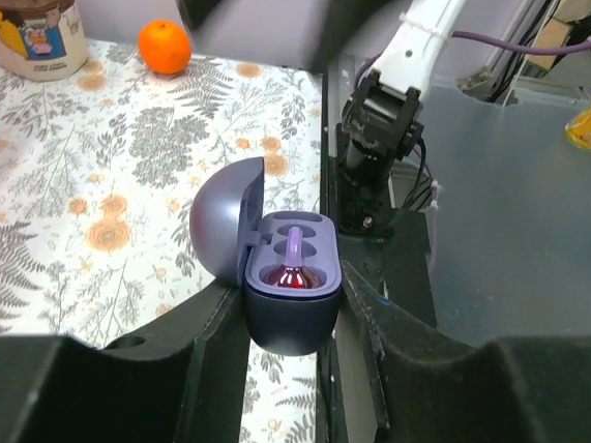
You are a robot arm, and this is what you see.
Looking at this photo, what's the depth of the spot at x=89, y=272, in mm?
416 millimeters
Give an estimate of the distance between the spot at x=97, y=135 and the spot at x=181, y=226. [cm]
18.9 centimeters
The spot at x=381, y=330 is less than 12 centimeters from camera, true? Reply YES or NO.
YES
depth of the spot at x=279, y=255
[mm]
120 millimeters
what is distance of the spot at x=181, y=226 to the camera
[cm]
46.6 centimeters
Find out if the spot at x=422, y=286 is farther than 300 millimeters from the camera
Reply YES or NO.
YES
